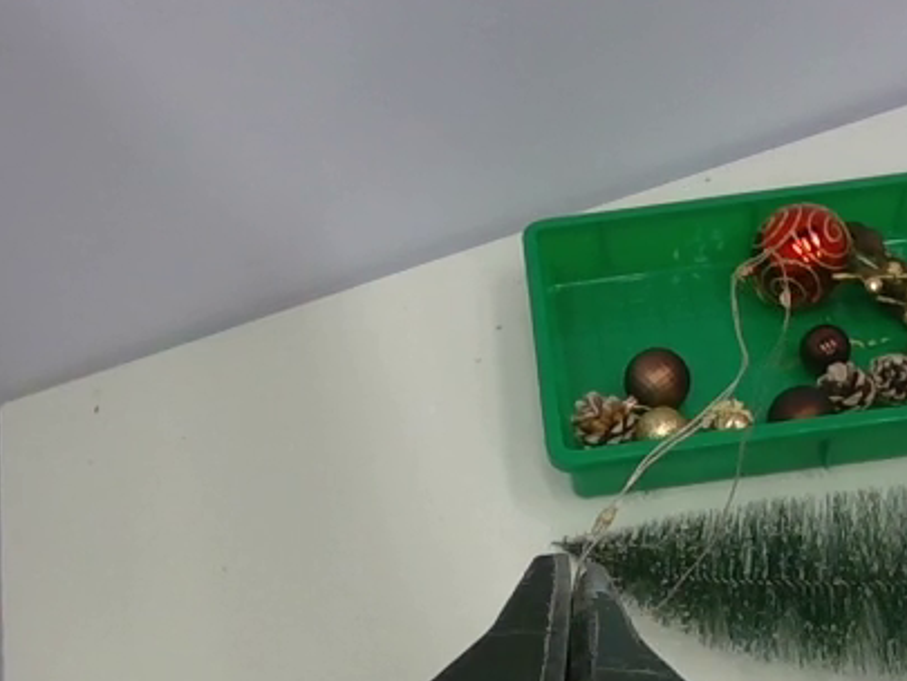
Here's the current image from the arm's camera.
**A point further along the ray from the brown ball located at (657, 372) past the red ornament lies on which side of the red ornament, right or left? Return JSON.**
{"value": "right"}

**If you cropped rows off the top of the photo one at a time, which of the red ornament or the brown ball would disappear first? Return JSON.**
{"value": "the red ornament"}

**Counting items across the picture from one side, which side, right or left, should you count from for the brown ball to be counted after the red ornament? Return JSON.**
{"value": "right"}

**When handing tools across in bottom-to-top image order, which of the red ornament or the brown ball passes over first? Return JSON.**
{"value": "the brown ball"}

